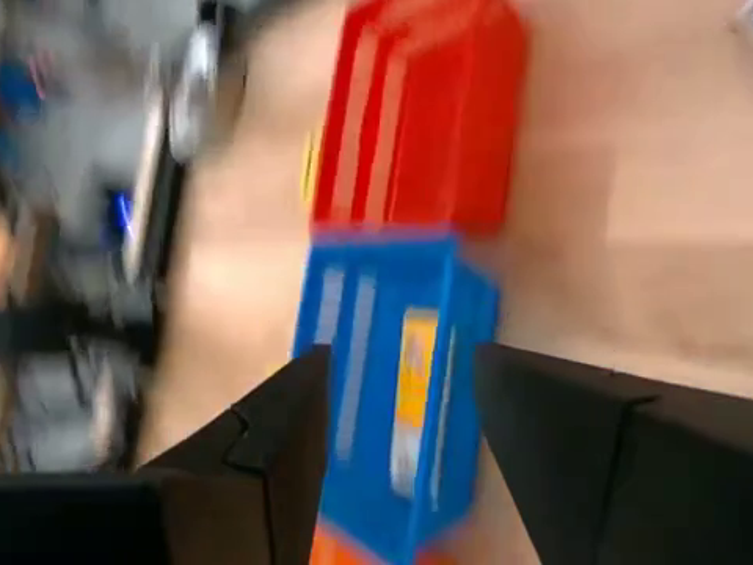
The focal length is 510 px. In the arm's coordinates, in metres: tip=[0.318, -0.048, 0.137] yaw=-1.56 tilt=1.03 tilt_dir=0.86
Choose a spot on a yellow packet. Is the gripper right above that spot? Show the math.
Yellow packet: pixel (413, 369)
Going straight down, the gripper lands at: (686, 385)
Error right in the picture: about -0.122 m
Error up in the picture: about 0.011 m
Picture right, in the arm's axes = (cos(yaw), sin(yaw)) = (cos(-1.56), sin(-1.56)) = (0.011, -1.000)
Picture up, in the arm's axes = (-sin(yaw), cos(yaw)) = (1.000, 0.011)
Move = error right * picture right + error up * picture up = -0.122 * (0.011, -1.000) + 0.011 * (1.000, 0.011) = (0.010, 0.122) m
Target = tip + move = (0.318, -0.048) + (0.010, 0.122) = (0.328, 0.074) m
Distance to move = sqrt(0.010^2 + 0.122^2) = 0.122 m
Lined up (within 0.02 m)? 0.122 >= 0.02, so no
